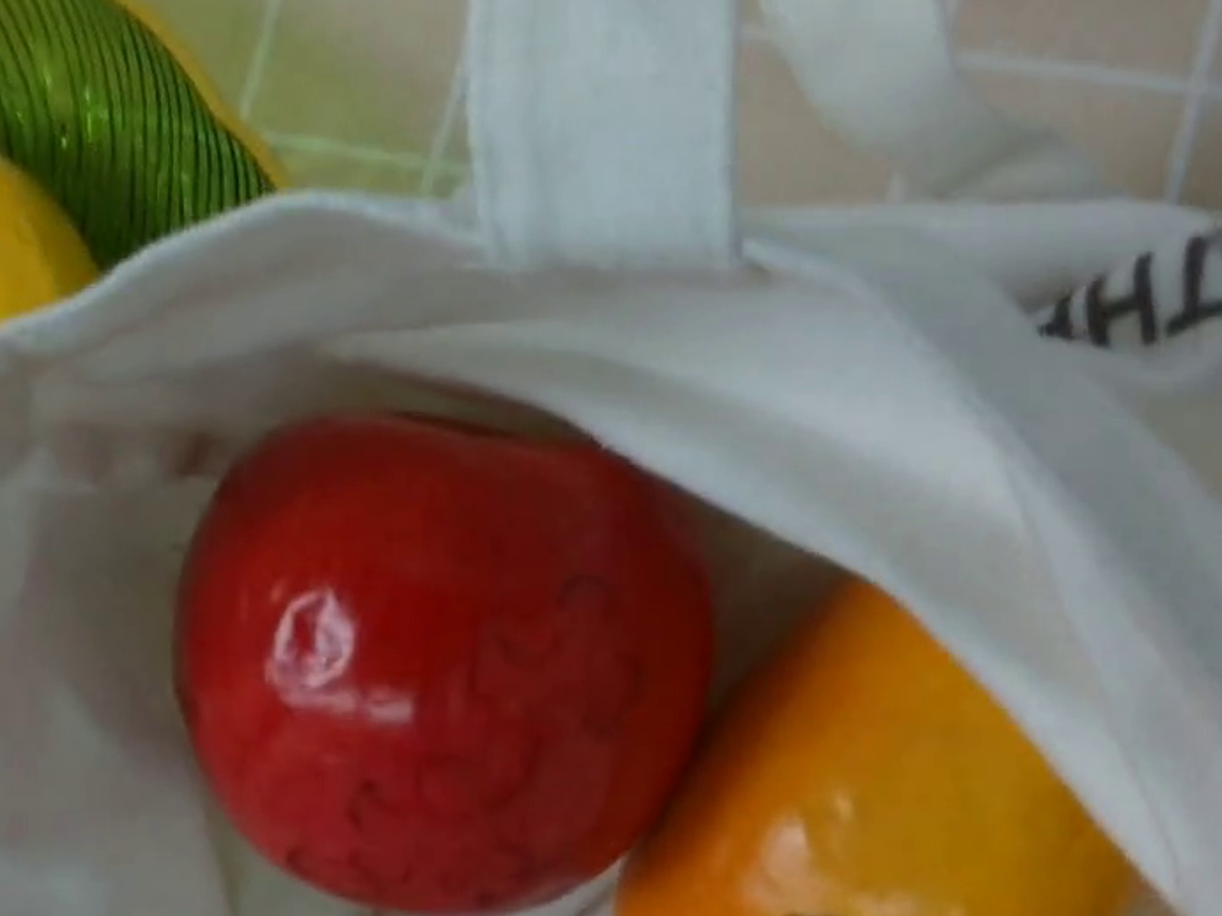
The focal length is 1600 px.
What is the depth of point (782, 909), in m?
0.219
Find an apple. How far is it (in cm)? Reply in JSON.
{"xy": [441, 660], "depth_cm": 19.5}
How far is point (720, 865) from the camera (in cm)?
22.6
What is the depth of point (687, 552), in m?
0.215
